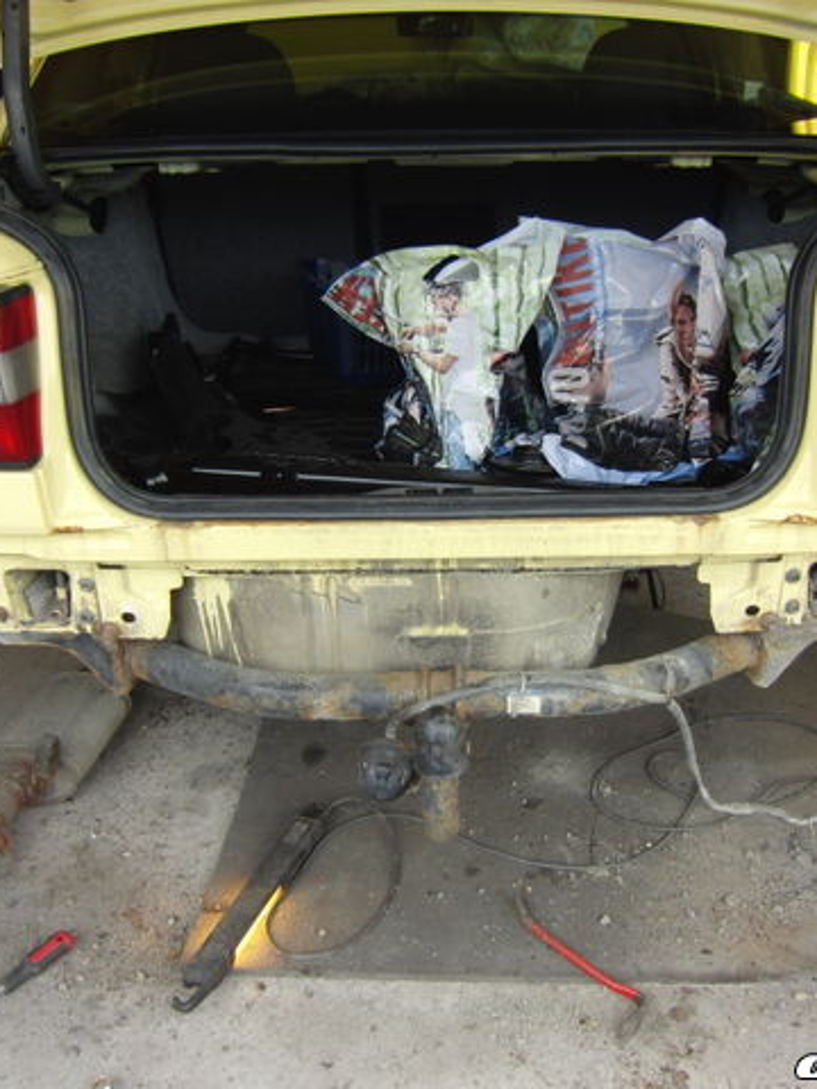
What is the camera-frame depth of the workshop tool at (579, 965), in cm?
141.9
